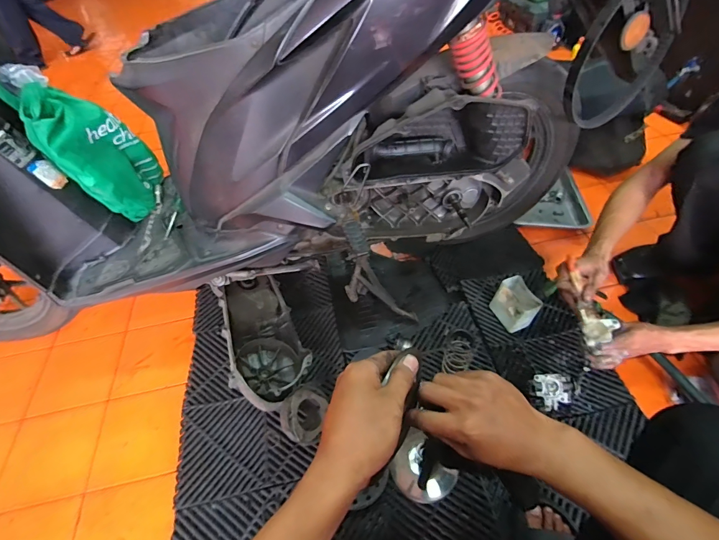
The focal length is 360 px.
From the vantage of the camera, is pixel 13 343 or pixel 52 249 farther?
pixel 13 343

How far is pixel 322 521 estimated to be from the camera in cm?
24.5

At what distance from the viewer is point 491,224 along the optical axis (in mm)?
1057

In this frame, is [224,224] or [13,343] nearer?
[224,224]

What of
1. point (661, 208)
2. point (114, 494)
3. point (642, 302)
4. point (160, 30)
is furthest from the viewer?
point (661, 208)

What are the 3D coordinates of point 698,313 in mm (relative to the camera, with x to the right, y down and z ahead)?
(879, 112, 923)

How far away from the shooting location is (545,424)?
34.1 centimetres

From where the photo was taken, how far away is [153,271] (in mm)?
738

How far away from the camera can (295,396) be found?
0.770 metres

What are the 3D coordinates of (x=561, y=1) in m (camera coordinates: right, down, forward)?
(0.449, -0.597, 0.791)

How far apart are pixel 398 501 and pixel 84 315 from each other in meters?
1.007

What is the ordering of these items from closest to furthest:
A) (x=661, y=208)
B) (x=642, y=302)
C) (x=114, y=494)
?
(x=114, y=494) → (x=642, y=302) → (x=661, y=208)

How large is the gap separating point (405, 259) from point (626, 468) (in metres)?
0.834

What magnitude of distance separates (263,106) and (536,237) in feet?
3.028

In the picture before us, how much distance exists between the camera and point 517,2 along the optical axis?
2088mm

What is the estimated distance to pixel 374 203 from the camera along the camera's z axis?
0.858m

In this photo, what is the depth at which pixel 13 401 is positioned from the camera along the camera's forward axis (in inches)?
36.50

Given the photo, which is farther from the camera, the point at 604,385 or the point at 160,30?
the point at 604,385

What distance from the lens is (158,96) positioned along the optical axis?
56.5 cm

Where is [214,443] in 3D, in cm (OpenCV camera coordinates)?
(-32.4, 38.9, 79.8)

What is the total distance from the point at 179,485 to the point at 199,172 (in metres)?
0.639

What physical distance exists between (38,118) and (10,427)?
77.2cm
